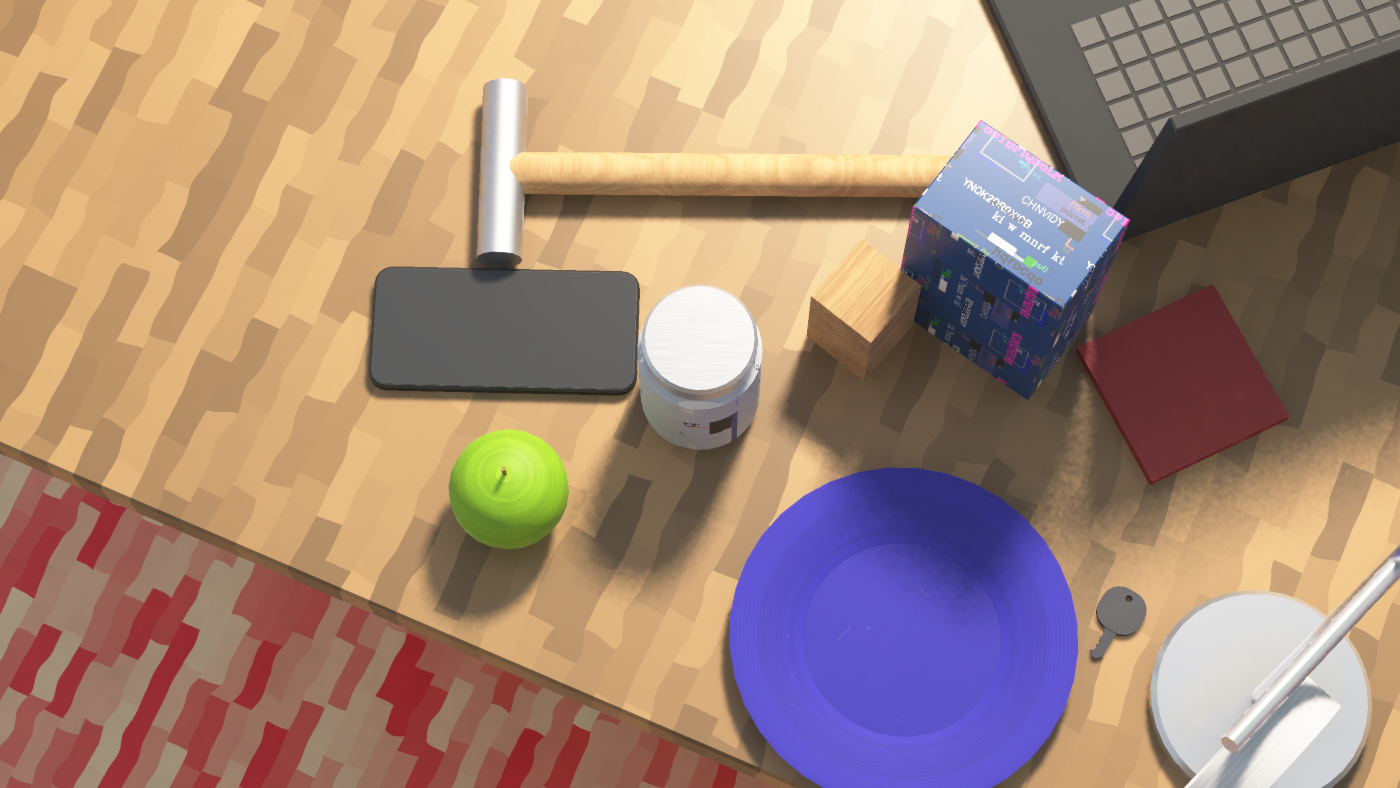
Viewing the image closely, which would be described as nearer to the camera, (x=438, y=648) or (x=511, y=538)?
(x=511, y=538)

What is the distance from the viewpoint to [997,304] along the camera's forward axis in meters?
1.414

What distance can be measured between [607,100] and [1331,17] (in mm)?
441

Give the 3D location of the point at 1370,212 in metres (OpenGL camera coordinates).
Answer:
(0.399, 0.108, -1.544)

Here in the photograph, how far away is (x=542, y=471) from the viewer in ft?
4.712

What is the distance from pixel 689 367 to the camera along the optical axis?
1407 mm

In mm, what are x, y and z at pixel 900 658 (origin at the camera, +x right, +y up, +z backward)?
(113, -148, -1457)

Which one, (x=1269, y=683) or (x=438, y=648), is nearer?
(x=1269, y=683)

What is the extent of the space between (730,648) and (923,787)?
13.1cm

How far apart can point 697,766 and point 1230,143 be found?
1091 mm

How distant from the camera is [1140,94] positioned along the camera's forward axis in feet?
5.101

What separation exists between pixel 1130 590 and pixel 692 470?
25.8cm

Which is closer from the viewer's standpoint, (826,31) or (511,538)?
(511,538)

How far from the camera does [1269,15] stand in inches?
61.84

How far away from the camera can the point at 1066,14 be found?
1571 millimetres

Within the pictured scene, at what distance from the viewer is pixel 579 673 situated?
4.786 ft

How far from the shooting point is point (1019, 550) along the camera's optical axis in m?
1.467
